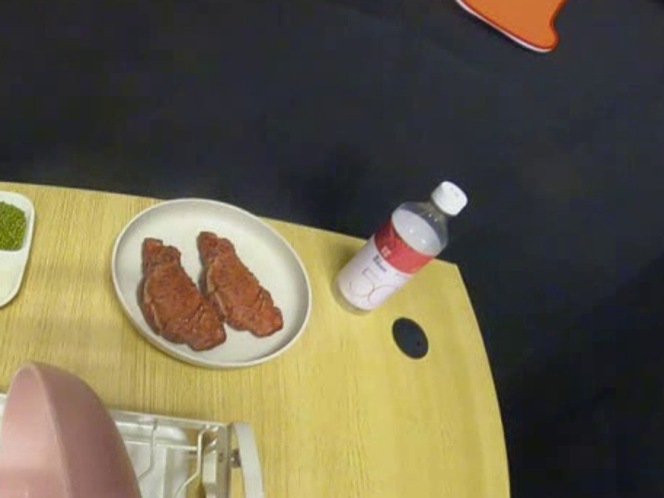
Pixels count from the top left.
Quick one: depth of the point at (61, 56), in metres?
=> It's about 0.393 metres away.
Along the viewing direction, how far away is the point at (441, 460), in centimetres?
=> It's about 44.8 centimetres away.
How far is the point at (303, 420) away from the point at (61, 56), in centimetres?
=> It's about 46.0 centimetres.
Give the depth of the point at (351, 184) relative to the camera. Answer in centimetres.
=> I'd say 59.6 centimetres.
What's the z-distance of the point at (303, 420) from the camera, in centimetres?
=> The point at (303, 420) sits about 39.5 centimetres away.
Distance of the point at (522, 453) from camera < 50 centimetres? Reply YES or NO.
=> NO.
